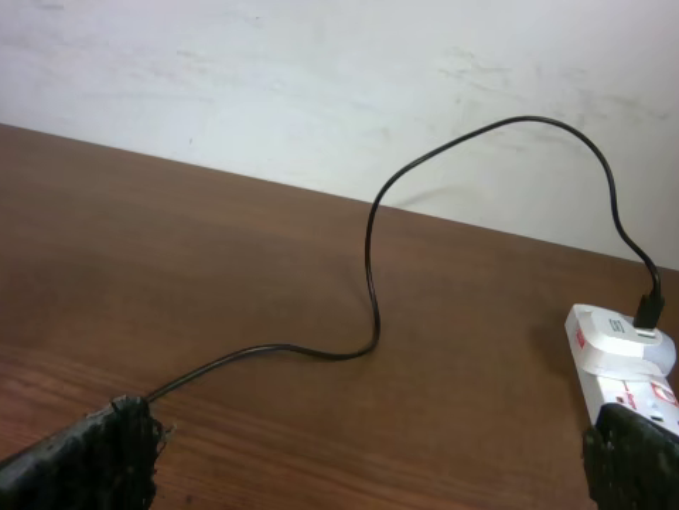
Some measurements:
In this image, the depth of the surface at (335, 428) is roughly 30.1 cm.
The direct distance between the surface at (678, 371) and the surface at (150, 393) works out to 44.3 cm.
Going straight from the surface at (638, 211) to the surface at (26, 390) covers 65.4 cm.
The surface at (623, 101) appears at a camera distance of 51.0 cm.
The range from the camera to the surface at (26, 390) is 30.2 cm.
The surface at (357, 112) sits 58.9 cm from the camera.
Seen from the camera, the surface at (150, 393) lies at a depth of 31.0 cm.
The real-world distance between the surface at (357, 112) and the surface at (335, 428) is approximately 41.4 cm.
